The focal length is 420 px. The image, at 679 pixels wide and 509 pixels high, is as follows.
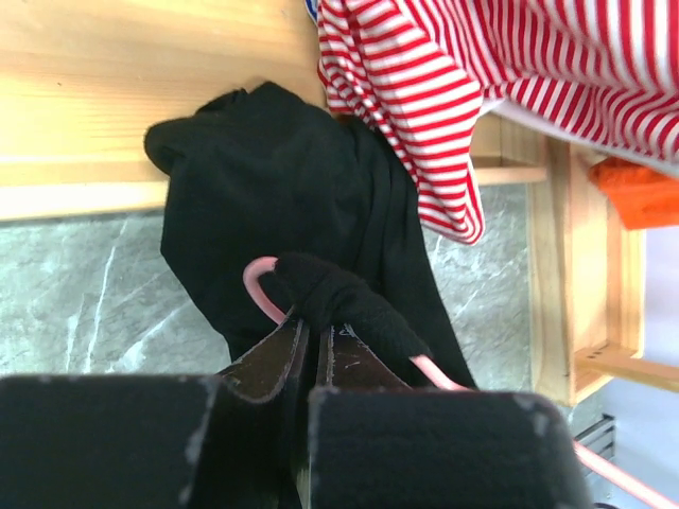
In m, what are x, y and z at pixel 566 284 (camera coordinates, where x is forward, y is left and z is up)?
(0.507, -0.280, -0.034)

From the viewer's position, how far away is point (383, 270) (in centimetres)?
33.5

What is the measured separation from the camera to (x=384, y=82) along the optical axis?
0.256 m

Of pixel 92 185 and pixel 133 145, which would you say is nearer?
pixel 92 185

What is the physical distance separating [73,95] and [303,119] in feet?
0.462

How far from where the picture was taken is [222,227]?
0.858 ft

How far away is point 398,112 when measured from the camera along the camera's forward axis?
0.261m

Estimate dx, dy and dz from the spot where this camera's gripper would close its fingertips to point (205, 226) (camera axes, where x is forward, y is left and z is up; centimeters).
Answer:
(10.6, 7.6, 3.7)

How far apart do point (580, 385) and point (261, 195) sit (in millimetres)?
517

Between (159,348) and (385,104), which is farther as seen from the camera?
(159,348)

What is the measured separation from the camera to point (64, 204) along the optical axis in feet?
0.695

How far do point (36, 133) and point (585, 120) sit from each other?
1.161 feet

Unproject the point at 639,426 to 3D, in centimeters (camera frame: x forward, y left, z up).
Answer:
(69.5, -51.0, -28.7)

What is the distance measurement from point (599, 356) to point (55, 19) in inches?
28.28

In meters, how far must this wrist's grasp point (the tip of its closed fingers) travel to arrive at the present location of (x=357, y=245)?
0.178

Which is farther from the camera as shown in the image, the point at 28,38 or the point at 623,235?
the point at 623,235

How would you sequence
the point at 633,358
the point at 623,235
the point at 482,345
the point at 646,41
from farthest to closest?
the point at 623,235 → the point at 633,358 → the point at 482,345 → the point at 646,41

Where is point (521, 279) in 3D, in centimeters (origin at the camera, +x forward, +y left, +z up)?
(53.8, -23.9, -2.9)

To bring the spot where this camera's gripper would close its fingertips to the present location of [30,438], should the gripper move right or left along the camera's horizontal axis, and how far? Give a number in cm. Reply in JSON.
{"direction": "left", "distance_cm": 1.7}

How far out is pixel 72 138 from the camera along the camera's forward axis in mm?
252

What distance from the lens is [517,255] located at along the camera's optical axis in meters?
0.530

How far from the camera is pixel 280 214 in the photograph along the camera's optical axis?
0.279 metres

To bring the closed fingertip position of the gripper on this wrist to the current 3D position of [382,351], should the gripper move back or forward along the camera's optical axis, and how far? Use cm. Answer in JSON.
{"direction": "back", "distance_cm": 2.4}

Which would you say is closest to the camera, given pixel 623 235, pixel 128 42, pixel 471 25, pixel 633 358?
pixel 128 42

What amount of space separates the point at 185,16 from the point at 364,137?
0.149 meters

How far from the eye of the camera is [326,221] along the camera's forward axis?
0.977 feet
